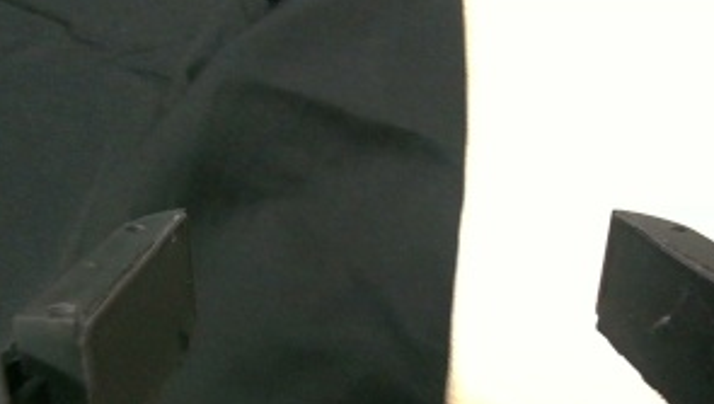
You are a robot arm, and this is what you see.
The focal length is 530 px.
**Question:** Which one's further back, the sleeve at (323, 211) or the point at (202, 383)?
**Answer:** The sleeve at (323, 211), it's more distant.

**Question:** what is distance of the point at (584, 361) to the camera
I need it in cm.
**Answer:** 13.8 centimeters or so.

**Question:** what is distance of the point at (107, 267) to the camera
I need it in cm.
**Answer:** Somewhere near 7.3 centimeters.

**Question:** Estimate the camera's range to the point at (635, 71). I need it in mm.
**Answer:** I'd say 191 millimeters.

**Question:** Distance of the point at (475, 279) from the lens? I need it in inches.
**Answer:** The camera is 5.9 inches from the point at (475, 279).

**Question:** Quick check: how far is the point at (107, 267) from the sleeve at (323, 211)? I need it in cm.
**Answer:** It's about 9.0 centimeters.

